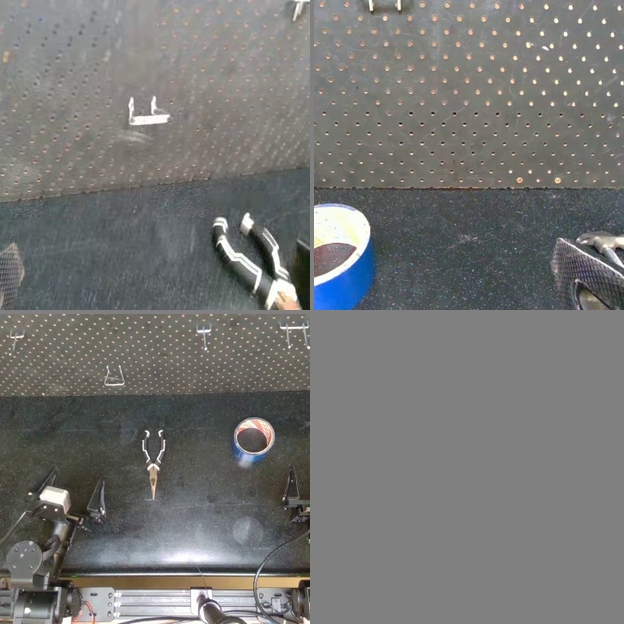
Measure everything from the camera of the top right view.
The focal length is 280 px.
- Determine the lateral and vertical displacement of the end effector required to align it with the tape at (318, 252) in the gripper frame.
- I'd say 0.114 m to the left and 0.145 m down.
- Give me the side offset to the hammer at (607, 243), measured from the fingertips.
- About 0.170 m to the right.
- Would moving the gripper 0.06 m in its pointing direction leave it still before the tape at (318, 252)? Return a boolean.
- true
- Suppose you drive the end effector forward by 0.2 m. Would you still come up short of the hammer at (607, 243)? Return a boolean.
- false
